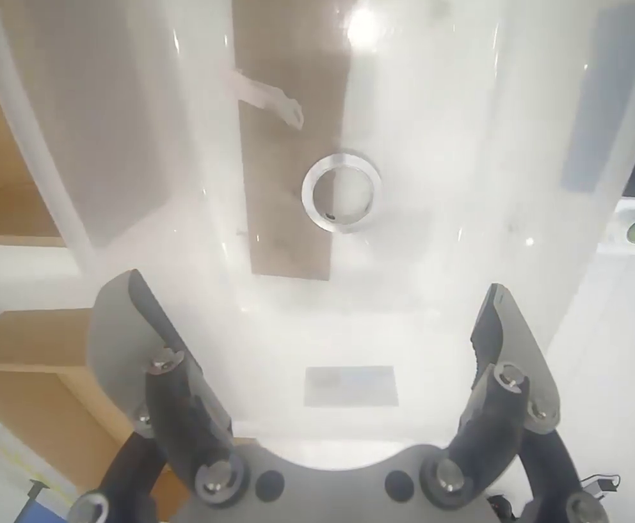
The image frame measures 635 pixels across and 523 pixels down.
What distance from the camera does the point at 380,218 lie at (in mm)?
203

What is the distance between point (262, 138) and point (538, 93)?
6.09 inches

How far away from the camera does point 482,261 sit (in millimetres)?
207

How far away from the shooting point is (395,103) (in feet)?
0.55

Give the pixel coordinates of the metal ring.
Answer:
(340, 192)

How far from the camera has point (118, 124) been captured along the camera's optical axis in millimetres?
186

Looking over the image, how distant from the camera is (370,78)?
16.3 centimetres

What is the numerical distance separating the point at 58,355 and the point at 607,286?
1227 millimetres

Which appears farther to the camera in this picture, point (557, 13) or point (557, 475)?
point (557, 13)

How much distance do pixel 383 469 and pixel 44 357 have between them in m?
0.28

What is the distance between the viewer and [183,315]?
0.895ft

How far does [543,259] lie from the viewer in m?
0.20

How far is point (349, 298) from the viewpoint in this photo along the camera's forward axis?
241mm

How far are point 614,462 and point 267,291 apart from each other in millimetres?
2021

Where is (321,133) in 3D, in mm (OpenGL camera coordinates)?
(3, 74, -181)

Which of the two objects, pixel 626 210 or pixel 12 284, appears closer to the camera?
pixel 12 284

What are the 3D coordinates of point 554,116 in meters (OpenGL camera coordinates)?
(0.130, 0.081, -0.157)

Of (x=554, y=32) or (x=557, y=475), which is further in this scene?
(x=554, y=32)
